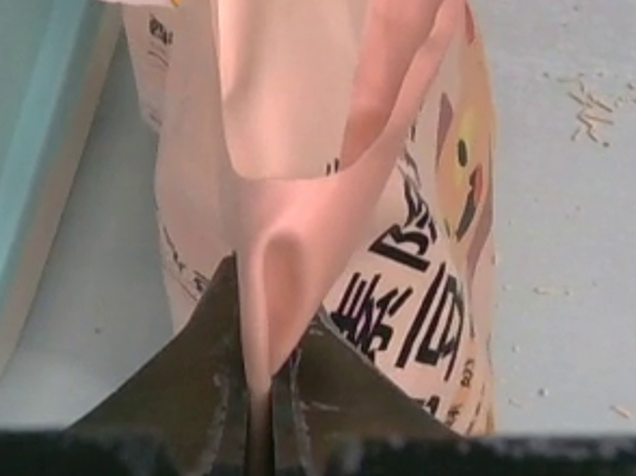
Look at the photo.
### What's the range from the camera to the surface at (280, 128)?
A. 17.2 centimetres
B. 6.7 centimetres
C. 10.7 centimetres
C. 10.7 centimetres

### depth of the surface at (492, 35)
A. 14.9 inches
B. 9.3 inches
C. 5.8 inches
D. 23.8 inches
A. 14.9 inches

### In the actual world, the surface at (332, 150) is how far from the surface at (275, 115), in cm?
0.9 centimetres

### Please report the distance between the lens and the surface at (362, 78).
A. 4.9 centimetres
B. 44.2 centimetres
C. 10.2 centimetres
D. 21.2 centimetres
C. 10.2 centimetres

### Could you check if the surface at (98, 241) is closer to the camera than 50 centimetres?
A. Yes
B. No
A. Yes

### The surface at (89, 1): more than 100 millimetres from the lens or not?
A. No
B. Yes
B. Yes

